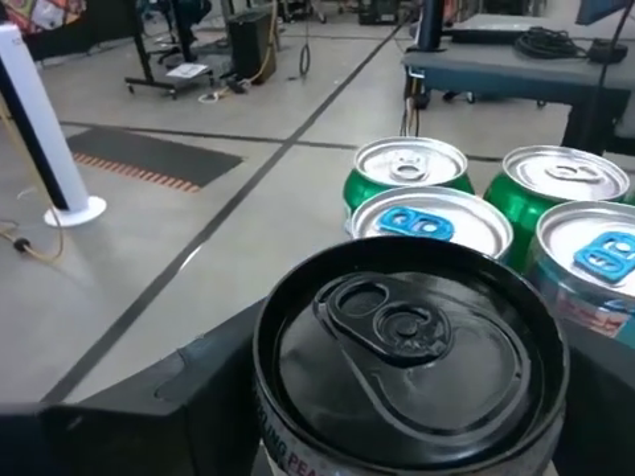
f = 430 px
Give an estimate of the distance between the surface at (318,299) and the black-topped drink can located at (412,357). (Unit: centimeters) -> 2.3
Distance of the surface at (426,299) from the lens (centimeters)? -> 8.1
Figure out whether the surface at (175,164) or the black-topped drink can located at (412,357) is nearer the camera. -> black-topped drink can located at (412,357)
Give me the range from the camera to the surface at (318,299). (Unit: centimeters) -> 8.5
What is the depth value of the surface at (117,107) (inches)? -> 150.7
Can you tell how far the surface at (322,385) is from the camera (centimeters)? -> 7.3
